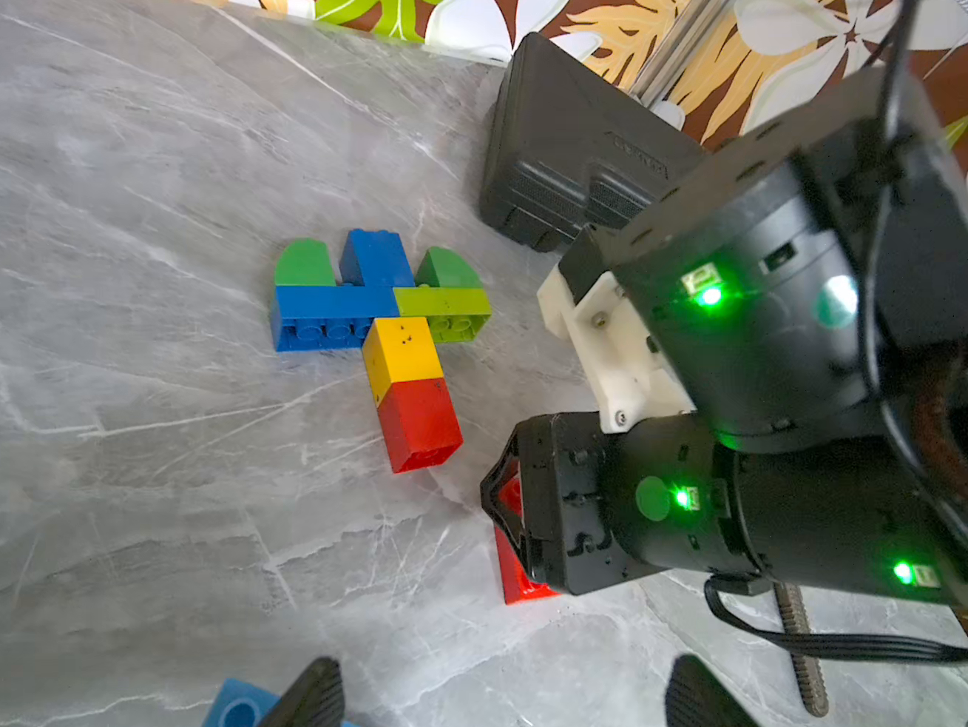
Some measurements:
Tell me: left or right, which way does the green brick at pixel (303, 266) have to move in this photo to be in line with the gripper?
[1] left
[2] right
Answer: 2
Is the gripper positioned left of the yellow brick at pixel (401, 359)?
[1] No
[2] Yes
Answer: 1
